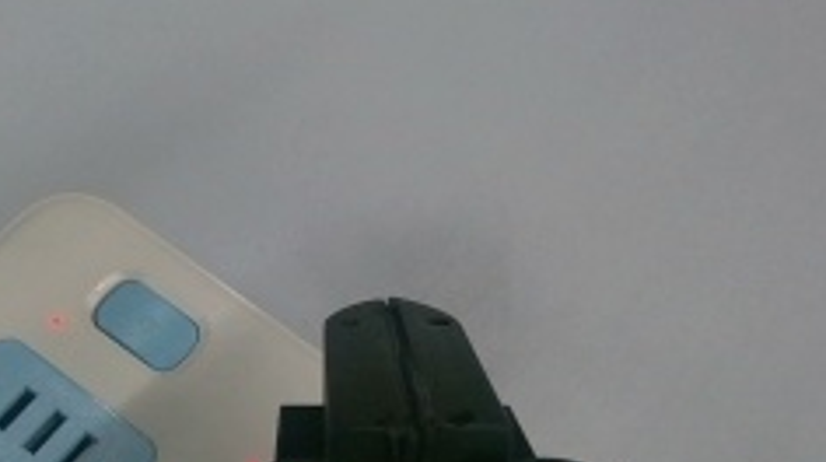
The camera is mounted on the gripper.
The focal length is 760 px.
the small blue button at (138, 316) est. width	1cm.
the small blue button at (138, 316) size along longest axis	2cm.
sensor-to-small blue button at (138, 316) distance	14cm.
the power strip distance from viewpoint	12cm.
